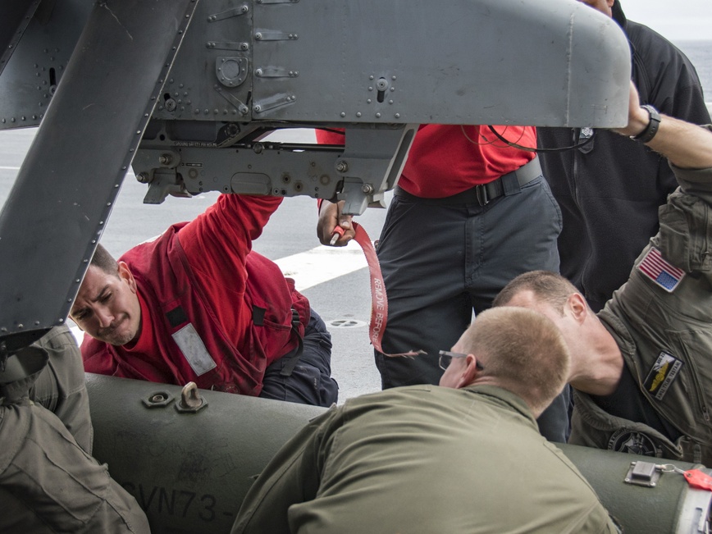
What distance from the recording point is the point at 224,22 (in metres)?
2.36

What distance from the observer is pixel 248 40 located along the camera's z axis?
2.35 m

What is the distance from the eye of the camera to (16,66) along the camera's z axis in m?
2.61

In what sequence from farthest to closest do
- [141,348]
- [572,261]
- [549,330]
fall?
1. [572,261]
2. [141,348]
3. [549,330]

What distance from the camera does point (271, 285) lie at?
3.45m

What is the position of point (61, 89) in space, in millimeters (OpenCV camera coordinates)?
(-722, -434, 2298)

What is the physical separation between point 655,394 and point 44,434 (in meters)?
1.66

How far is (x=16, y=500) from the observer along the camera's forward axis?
2.38 meters

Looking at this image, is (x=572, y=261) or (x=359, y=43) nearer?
(x=359, y=43)

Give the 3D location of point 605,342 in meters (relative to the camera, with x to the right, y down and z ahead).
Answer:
(0.71, 0.21, 2.65)

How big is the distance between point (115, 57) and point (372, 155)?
68cm

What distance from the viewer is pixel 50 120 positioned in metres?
2.27

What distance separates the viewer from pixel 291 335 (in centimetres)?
351

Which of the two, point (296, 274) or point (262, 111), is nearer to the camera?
point (262, 111)

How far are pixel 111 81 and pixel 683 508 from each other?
5.74ft

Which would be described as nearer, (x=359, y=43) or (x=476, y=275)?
(x=359, y=43)

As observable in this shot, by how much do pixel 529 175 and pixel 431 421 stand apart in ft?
4.94

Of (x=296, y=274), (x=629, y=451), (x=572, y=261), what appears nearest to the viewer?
(x=629, y=451)

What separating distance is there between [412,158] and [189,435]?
3.73ft

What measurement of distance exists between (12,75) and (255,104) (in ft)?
2.53

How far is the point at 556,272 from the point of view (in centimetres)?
306

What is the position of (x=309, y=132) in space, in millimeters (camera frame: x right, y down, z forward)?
(-802, -2327, 16235)

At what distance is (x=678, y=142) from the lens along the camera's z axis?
254 centimetres
